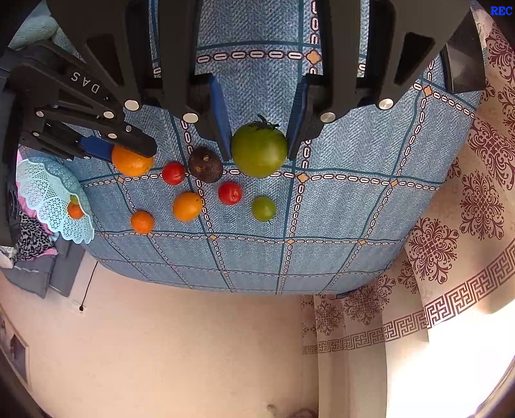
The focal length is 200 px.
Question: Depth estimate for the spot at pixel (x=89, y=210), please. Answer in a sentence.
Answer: The distance between the lens and the spot at pixel (x=89, y=210) is 230 millimetres.

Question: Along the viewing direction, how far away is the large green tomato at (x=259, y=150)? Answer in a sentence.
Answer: Along the camera's viewing axis, the large green tomato at (x=259, y=150) is 105 millimetres out.

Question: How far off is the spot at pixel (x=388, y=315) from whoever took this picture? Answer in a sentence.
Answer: The spot at pixel (x=388, y=315) appears at a camera distance of 342 millimetres.

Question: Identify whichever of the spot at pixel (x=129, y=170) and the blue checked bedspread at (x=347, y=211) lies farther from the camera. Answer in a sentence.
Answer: Given the spot at pixel (x=129, y=170) and the blue checked bedspread at (x=347, y=211), the farther one from the lens is the blue checked bedspread at (x=347, y=211).

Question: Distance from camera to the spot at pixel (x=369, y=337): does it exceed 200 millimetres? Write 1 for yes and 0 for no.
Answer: 1

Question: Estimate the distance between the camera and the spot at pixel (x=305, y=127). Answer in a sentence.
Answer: The estimated depth of the spot at pixel (x=305, y=127) from the camera is 85 millimetres.

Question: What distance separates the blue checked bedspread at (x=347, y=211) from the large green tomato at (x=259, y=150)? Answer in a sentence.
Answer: The actual distance between the blue checked bedspread at (x=347, y=211) and the large green tomato at (x=259, y=150) is close to 199 millimetres.

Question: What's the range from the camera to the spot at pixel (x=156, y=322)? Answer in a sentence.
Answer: The camera is separated from the spot at pixel (x=156, y=322) by 919 millimetres.

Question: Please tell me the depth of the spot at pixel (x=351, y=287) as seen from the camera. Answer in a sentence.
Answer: Along the camera's viewing axis, the spot at pixel (x=351, y=287) is 468 millimetres out.

